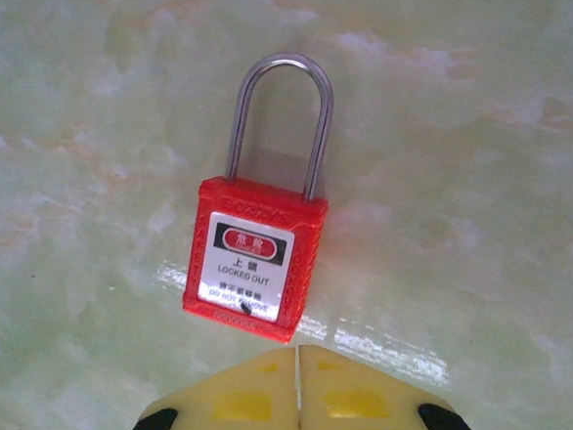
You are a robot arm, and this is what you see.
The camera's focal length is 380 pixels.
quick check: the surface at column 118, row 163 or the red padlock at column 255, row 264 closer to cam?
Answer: the red padlock at column 255, row 264
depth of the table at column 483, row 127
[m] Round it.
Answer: 0.11 metres
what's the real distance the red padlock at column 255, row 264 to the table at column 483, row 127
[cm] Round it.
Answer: 8 centimetres
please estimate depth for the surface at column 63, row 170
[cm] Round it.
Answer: 15 centimetres
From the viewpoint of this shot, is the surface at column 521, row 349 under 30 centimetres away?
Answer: yep
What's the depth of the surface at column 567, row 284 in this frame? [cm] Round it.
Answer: 12 centimetres
